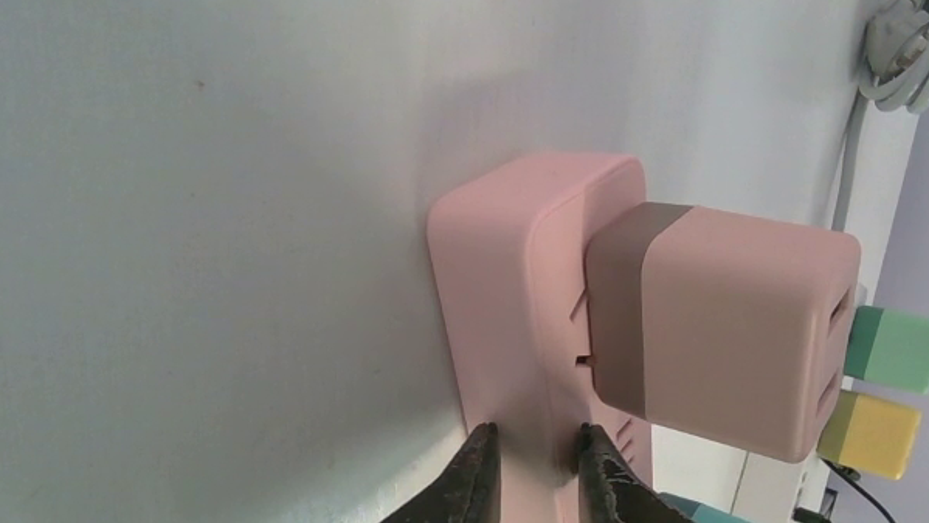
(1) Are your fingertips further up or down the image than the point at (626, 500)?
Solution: The fingertips are further up in the image.
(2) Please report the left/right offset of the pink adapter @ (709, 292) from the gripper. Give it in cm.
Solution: The left-right offset of the pink adapter @ (709, 292) with respect to the end effector is 3.0 cm right.
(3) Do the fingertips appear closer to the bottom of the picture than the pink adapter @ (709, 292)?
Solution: Yes.
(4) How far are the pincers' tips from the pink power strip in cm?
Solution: The separation between the fingertips and the pink power strip measures 5.3 cm.
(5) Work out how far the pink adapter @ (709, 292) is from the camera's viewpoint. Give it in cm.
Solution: In camera coordinates, the pink adapter @ (709, 292) has a depth of 11.4 cm.
